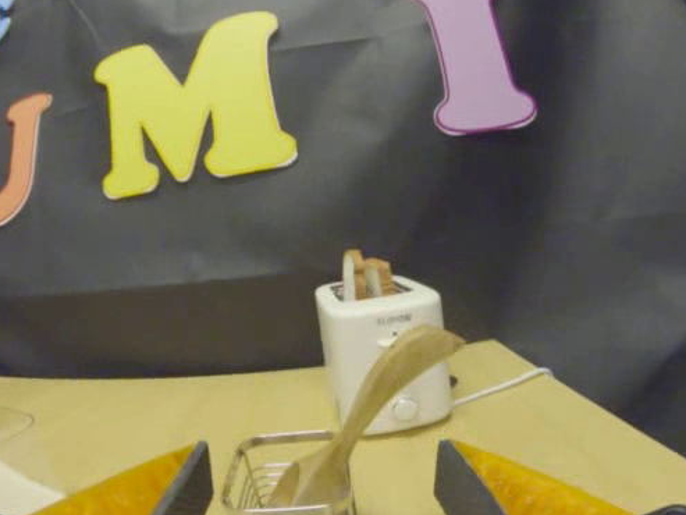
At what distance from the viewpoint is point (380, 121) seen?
0.66 metres

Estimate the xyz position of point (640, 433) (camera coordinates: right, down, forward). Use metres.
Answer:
(0.302, 0.192, 0.356)

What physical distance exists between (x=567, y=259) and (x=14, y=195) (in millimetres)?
1027

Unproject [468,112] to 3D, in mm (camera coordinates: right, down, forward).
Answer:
(188, -247, 636)

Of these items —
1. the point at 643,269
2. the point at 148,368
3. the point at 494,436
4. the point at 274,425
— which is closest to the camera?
the point at 494,436

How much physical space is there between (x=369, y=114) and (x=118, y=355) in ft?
2.07

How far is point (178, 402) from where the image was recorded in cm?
61.5

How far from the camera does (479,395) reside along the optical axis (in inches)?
20.72

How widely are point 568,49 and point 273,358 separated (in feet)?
2.46

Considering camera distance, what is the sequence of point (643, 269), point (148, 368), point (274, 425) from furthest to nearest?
point (148, 368)
point (643, 269)
point (274, 425)

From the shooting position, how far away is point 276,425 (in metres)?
0.52

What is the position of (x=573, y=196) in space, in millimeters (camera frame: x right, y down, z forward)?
(354, -109, 636)

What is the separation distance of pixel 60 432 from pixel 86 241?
387 mm

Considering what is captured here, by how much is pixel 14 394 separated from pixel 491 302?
872mm

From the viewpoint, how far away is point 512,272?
67.7 cm

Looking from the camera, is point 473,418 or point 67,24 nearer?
point 473,418

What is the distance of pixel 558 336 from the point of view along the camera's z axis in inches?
25.96

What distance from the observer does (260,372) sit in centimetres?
72.8

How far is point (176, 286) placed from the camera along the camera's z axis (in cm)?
70.9

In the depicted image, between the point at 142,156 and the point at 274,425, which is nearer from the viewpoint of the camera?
the point at 274,425

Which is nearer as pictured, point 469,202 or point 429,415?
point 429,415

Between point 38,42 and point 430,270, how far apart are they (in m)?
0.99

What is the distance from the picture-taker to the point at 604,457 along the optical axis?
33.2cm
